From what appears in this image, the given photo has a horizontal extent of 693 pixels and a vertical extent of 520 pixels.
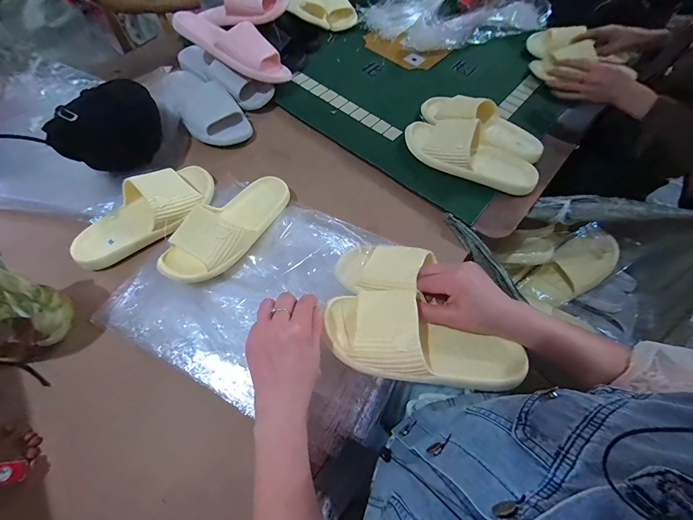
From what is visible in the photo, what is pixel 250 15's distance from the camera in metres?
0.682

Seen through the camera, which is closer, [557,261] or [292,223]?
[292,223]

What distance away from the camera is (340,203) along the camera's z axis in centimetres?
63.1

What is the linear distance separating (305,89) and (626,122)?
2.400 ft

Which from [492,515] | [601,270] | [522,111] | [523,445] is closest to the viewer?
[492,515]

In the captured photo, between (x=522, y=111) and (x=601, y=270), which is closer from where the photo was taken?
(x=601, y=270)

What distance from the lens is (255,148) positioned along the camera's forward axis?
26.47 inches

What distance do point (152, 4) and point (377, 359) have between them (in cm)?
104.8

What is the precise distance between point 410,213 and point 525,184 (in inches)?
8.82

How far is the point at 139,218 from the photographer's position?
518 millimetres

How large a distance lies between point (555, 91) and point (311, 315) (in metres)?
0.804

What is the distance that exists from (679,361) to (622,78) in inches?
24.38

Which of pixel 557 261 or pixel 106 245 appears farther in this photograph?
pixel 557 261

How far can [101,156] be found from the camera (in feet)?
1.702

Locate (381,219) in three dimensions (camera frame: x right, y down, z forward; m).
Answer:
(0.071, -0.082, 0.608)

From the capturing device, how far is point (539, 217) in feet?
2.037

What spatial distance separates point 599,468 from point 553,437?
0.032 meters

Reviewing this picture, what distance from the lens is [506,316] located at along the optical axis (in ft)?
1.180

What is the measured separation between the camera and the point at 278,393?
0.941 ft

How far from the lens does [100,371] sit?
0.477 metres

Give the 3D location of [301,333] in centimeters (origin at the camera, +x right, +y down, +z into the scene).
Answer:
(-4.7, 7.7, 31.7)

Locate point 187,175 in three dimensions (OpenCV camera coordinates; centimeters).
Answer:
(-29.8, -15.9, 57.0)

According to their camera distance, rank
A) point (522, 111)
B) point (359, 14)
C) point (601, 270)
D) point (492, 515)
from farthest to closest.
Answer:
point (359, 14), point (522, 111), point (601, 270), point (492, 515)
